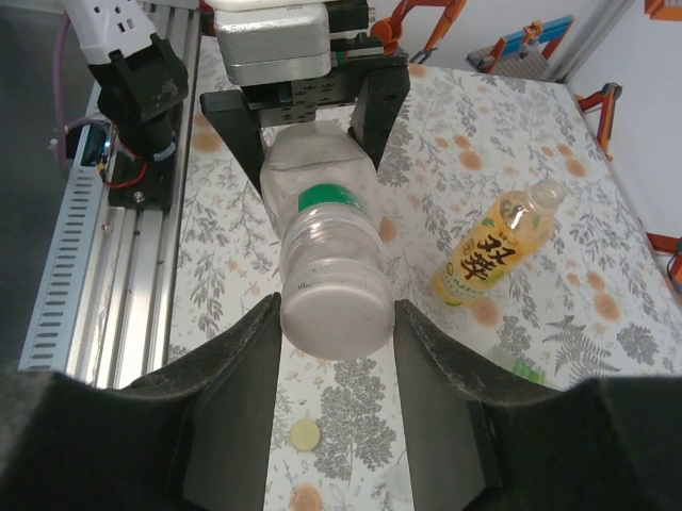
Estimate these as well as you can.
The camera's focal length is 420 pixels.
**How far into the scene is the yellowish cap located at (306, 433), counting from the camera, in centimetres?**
42.2

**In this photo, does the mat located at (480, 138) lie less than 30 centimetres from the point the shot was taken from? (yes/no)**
no

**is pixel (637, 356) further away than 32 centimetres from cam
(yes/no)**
yes

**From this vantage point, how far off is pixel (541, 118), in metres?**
0.774

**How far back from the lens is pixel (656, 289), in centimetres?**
62.5

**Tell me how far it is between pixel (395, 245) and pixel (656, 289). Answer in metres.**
0.413

